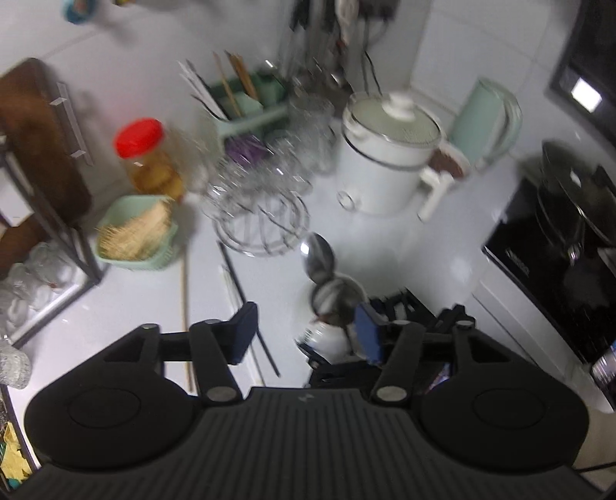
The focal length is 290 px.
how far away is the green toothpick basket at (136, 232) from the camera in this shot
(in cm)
39.5 cm

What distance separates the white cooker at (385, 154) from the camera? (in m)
0.423 m

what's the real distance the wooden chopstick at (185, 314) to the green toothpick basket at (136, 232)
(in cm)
14.9 cm

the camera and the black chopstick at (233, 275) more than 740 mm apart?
no

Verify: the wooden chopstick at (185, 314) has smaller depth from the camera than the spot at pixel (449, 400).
no

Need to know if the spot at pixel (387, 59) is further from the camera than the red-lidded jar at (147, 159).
yes

